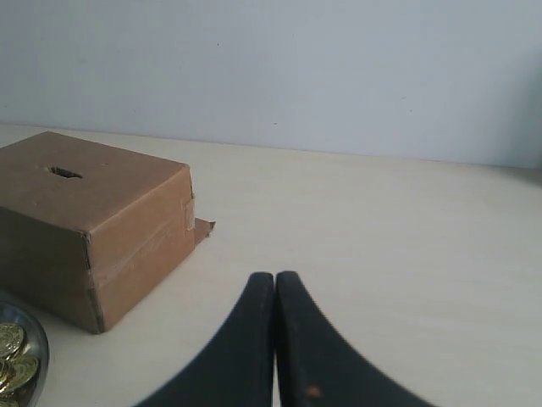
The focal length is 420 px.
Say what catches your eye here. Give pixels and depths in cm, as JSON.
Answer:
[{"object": "box", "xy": [94, 230], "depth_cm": 31.6}]

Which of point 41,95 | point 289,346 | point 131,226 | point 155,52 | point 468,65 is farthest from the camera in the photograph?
point 41,95

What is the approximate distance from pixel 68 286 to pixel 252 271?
0.568 feet

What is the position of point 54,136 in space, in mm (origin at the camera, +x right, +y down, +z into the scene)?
(-236, -55, 462)

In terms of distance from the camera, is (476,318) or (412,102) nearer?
(476,318)

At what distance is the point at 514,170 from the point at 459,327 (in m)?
0.38

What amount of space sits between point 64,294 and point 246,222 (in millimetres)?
221

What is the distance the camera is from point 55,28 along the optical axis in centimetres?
66.3

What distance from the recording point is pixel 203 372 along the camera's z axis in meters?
0.07

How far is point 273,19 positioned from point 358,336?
439 millimetres

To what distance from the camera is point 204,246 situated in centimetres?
47.1

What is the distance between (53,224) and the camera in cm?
31.6

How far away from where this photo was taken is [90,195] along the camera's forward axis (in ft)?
1.16

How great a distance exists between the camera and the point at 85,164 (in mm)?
405

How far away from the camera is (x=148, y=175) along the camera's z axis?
39.0 centimetres

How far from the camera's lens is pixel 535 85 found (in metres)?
0.58

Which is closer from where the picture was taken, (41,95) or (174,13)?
(174,13)

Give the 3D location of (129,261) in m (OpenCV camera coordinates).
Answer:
(-0.121, 0.064, 0.363)
